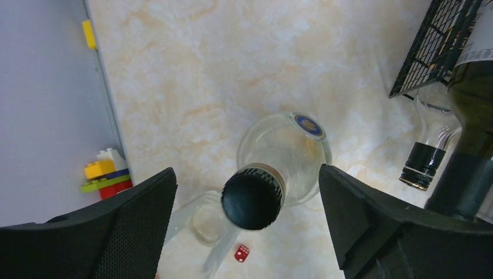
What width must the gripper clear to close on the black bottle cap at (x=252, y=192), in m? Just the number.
0.029
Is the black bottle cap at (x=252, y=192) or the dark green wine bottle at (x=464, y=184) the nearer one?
black bottle cap
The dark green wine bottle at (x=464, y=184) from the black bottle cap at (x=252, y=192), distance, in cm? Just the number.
16.2
